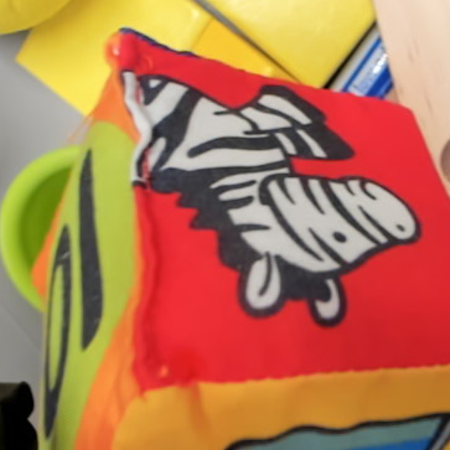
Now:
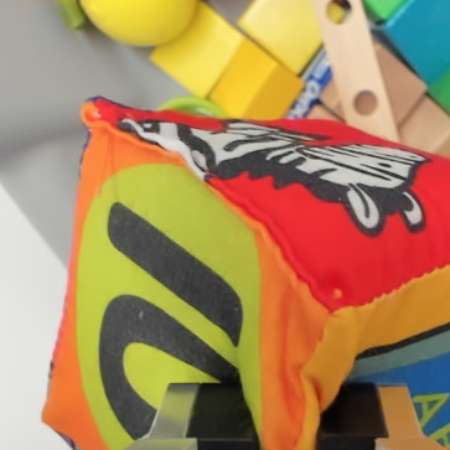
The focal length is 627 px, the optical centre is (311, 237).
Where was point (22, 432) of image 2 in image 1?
out of view
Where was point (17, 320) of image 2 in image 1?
out of view
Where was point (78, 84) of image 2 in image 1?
out of view
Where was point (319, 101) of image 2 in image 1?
hidden
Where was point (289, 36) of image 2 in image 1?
[300, 13]
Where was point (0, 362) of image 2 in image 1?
out of view
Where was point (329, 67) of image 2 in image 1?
[381, 76]
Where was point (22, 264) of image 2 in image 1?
out of view
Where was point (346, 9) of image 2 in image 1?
out of view
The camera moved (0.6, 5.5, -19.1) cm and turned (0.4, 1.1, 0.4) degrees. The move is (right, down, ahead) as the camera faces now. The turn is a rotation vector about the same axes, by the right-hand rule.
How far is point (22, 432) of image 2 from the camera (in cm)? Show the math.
In image 1: out of view, so can't triangulate
Depth ≈ 46.0 cm
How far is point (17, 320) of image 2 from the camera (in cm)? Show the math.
In image 1: out of view, so can't triangulate
Depth ≈ 43.5 cm
